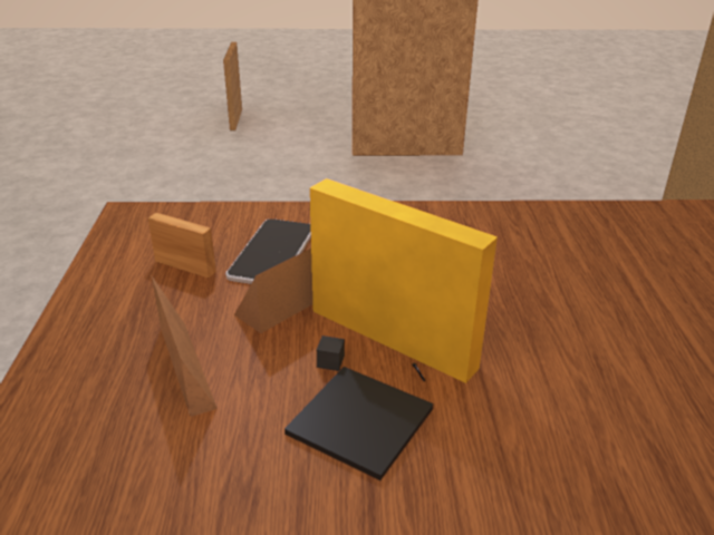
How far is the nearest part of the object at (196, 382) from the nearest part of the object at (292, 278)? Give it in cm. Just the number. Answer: 5.6
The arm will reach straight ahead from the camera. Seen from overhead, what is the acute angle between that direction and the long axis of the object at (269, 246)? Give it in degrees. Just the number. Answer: 14
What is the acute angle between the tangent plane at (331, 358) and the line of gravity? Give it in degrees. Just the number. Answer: 1
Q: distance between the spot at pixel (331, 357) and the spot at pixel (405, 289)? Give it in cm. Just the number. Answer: 10.4
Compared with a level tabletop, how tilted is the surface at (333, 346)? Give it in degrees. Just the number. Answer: 1
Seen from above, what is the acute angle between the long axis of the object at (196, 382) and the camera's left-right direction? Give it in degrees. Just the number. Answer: 66
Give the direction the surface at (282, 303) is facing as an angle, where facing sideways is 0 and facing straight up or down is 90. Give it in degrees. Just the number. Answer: 0
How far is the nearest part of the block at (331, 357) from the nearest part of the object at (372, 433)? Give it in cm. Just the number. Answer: 0.5
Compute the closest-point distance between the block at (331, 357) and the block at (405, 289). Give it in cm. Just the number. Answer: 4.2
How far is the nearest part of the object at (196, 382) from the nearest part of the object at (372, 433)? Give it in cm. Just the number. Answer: 7.6
